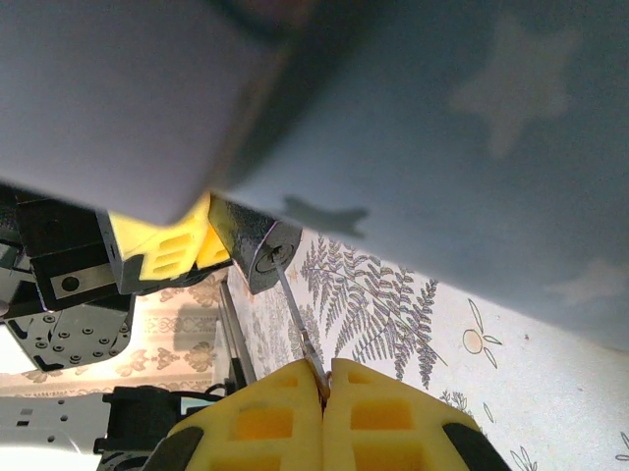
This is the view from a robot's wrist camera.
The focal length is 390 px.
- which is nearer, the small dark metal padlock @ 257,253 or point 85,357
= small dark metal padlock @ 257,253
- Need depth of point 313,271 from the camera. (Unit: millimeters) Just the number.
= 265
- How far is the small dark metal padlock @ 257,253 from point 491,343? (Unit: millimeters) Just the number.
= 78
- What's the straight distance from point 409,354 over to point 134,352? (Unit: millimeters) Just the number.
= 671
- checking depth order, point 491,343 or point 428,435 nearer the camera?
= point 428,435
- Estimate depth: point 409,354. (Unit: millimeters) Just the number.
= 157
- Distance of point 134,352 from the lens? (Unit: millimeters) Just the number.
= 692
